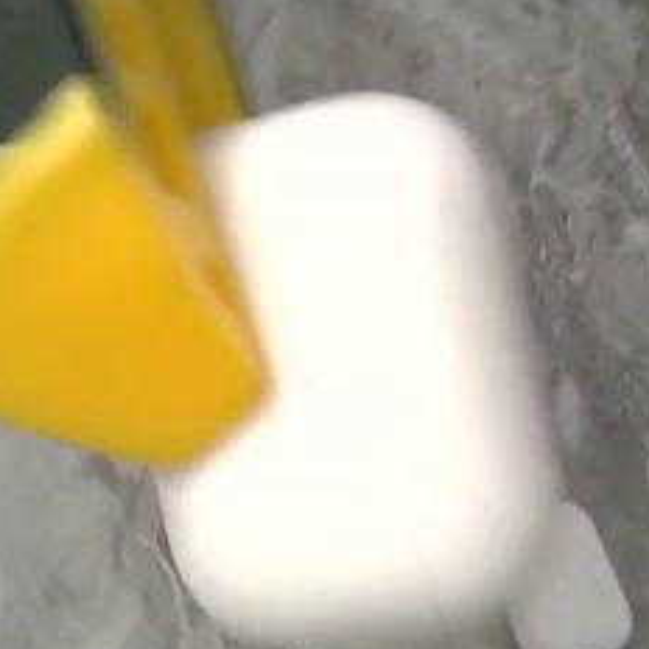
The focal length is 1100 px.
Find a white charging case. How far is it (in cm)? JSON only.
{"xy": [379, 502], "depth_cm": 10.5}
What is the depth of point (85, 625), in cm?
36.1
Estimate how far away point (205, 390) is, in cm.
10.4
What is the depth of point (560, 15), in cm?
59.7
